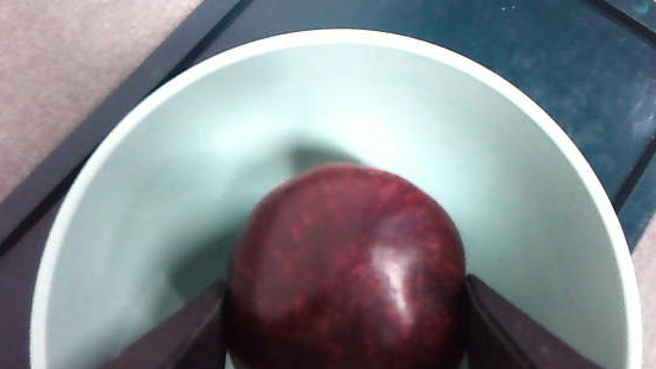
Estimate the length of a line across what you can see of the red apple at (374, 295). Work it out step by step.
True span ≈ 4.7 cm
Edges: (230, 292), (462, 297)
Apparent span = √((462 − 230)² + (297 − 292)²) = 232 px
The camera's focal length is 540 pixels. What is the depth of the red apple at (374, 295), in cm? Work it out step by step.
Depth = focal length × true span ÷ apparent span = 540 × 4.7 ÷ 232 = 10.9 cm
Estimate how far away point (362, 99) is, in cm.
14.6
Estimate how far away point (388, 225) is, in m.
0.11
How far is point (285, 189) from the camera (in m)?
0.12
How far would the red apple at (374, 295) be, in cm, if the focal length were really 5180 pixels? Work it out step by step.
Depth = focal length × true span ÷ apparent span = 5180 × 4.7 ÷ 232 = 104.9 cm
